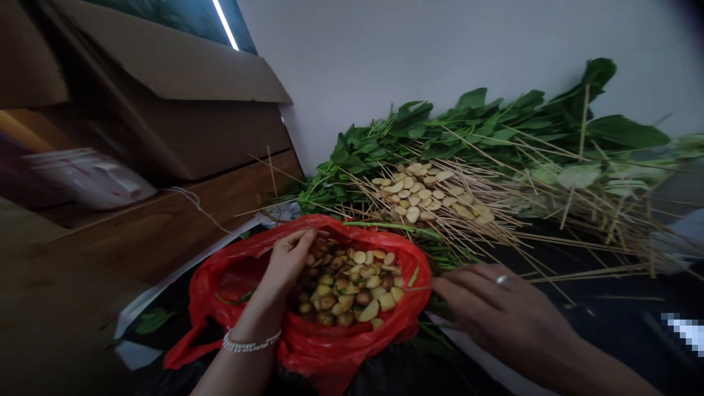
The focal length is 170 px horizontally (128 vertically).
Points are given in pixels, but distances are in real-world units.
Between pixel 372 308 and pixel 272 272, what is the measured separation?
6.57 inches

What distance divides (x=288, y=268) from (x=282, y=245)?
46 millimetres

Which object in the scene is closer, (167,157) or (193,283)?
(193,283)

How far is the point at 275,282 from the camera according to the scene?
8.86 inches

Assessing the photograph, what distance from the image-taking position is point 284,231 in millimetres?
365

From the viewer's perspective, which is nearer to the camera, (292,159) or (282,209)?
(282,209)

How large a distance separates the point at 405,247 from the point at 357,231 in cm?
10.2

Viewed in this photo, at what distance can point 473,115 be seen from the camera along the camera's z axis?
0.39 m

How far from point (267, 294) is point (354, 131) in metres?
0.48

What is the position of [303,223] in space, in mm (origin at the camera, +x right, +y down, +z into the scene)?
(-119, 68, 376)

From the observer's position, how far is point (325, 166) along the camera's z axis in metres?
0.49

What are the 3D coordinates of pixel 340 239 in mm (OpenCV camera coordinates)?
(-43, 123, 410)

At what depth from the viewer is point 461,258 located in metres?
0.35

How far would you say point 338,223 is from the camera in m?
0.39

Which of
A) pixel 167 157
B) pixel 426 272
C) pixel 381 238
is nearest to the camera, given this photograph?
pixel 426 272

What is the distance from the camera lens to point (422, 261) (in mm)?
266

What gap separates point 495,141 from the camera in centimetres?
36.0

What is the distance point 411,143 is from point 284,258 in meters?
0.44

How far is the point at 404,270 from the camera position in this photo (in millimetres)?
294

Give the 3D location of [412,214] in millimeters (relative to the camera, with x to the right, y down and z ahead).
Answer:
(116, 40, 367)

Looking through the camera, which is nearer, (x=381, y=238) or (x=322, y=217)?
(x=381, y=238)

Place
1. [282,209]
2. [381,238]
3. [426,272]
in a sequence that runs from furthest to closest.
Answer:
[282,209] → [381,238] → [426,272]

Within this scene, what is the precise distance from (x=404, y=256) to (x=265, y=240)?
0.888ft
